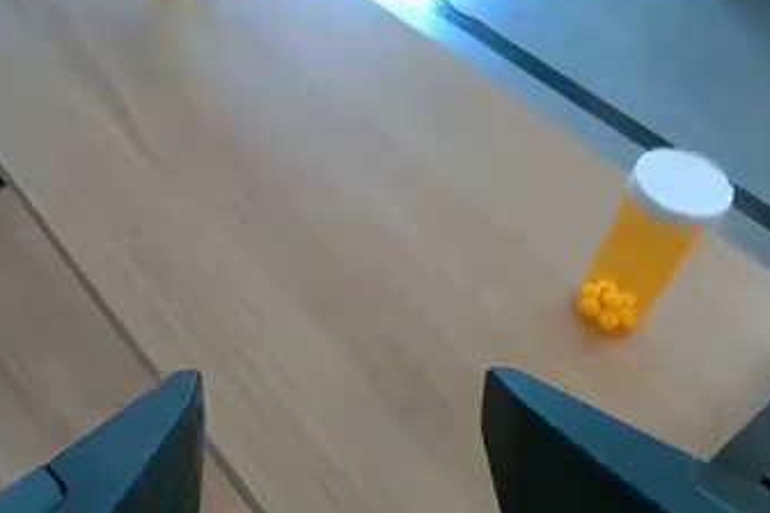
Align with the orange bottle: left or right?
Right.
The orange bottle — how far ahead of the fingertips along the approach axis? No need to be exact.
4 inches.
